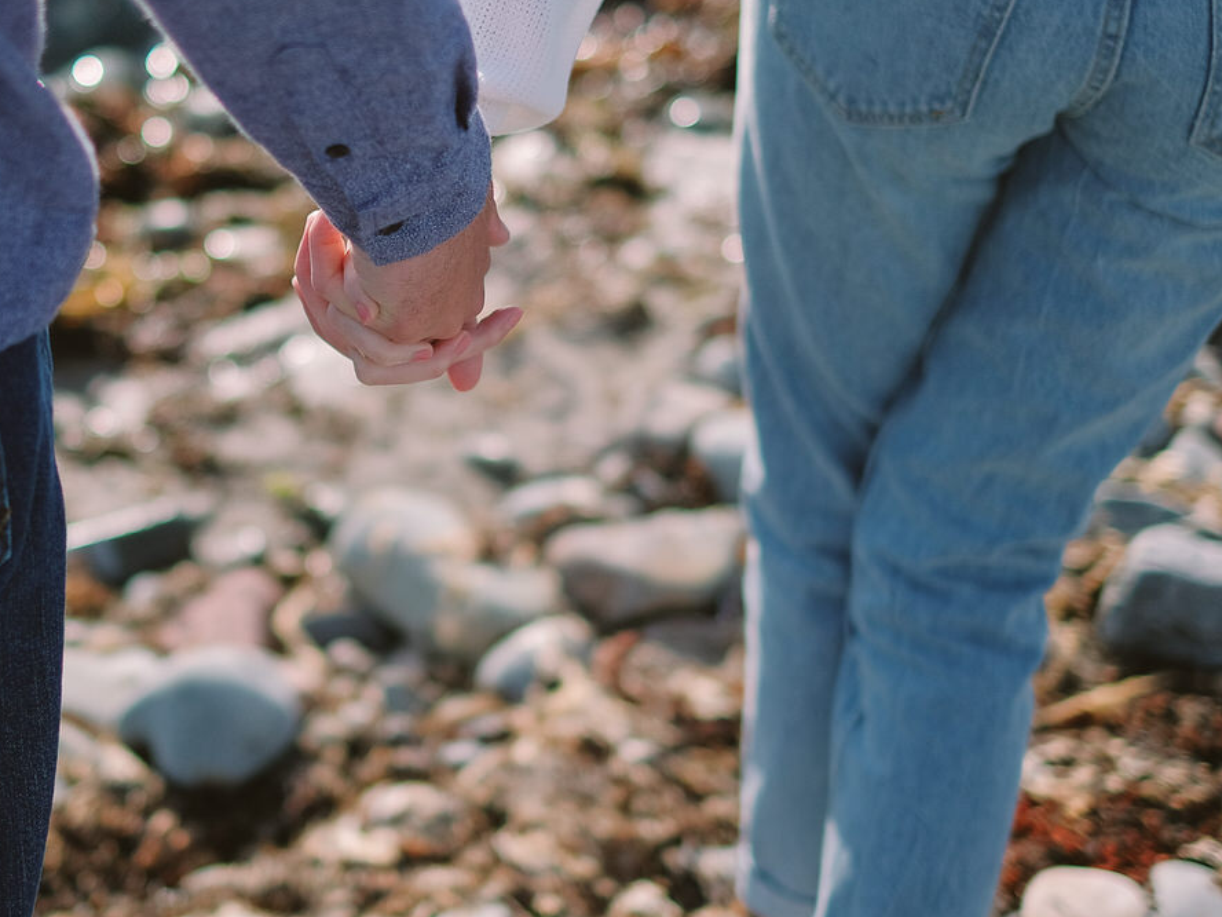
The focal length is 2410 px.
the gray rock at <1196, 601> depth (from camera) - 2.23 m
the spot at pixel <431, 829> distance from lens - 2.24 m
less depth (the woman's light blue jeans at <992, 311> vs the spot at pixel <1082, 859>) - The woman's light blue jeans at <992, 311>
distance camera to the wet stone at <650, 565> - 2.53 m
